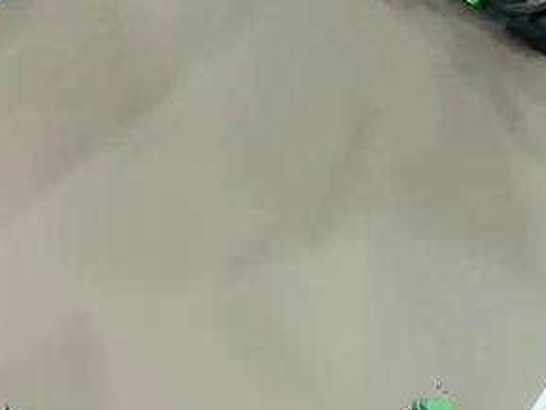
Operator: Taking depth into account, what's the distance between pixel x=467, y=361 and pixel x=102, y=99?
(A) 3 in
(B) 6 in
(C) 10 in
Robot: (C) 10 in
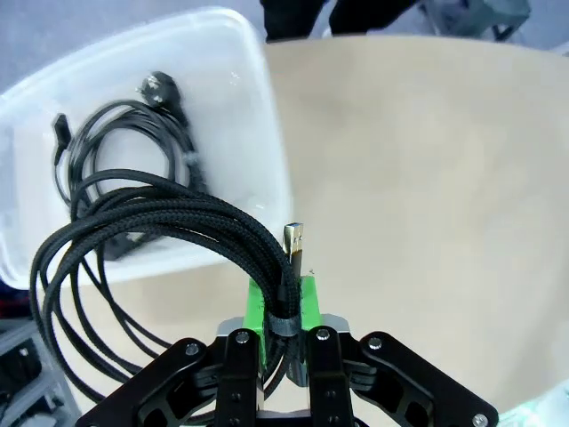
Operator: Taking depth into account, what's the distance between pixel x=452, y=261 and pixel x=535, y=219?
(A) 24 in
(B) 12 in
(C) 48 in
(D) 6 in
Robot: (D) 6 in
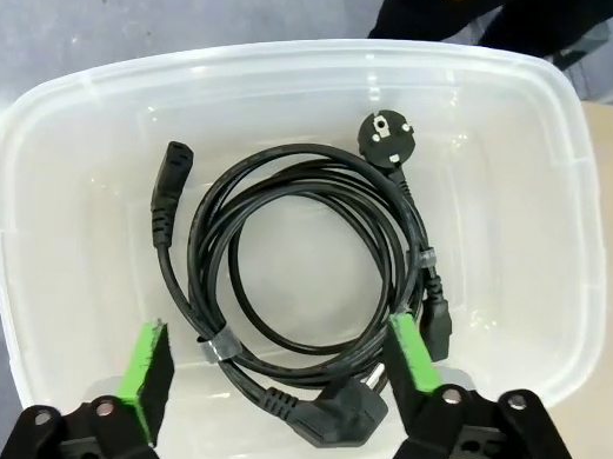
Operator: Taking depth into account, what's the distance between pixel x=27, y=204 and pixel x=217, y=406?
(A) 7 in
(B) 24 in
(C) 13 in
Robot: (A) 7 in
